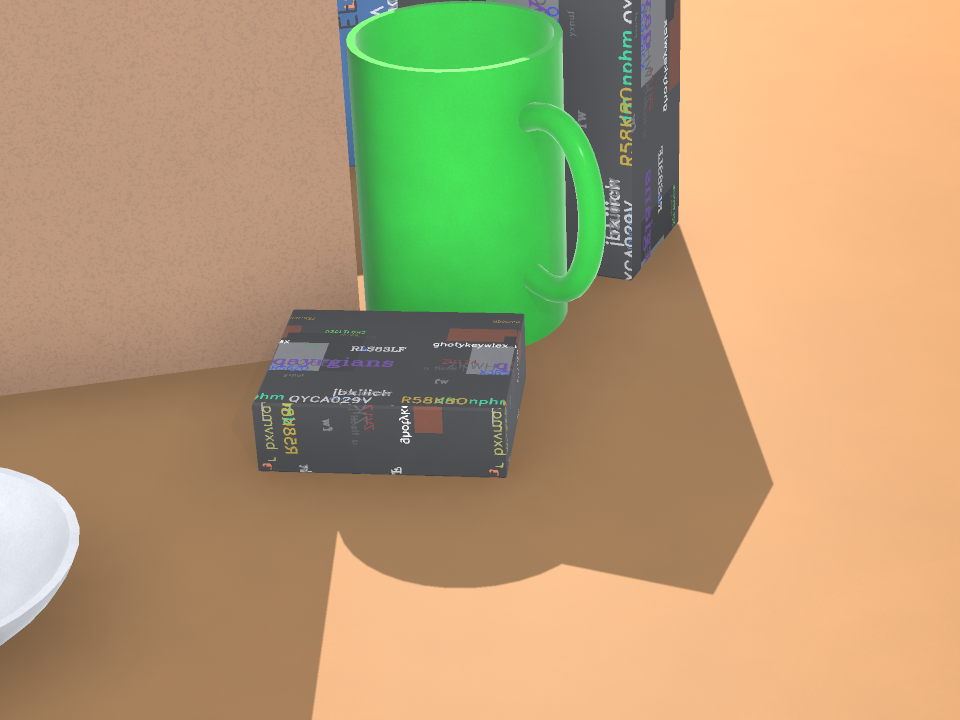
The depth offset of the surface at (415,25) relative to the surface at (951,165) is -129mm.
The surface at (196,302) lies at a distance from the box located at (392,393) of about 105mm.
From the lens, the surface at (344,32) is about 892mm away.
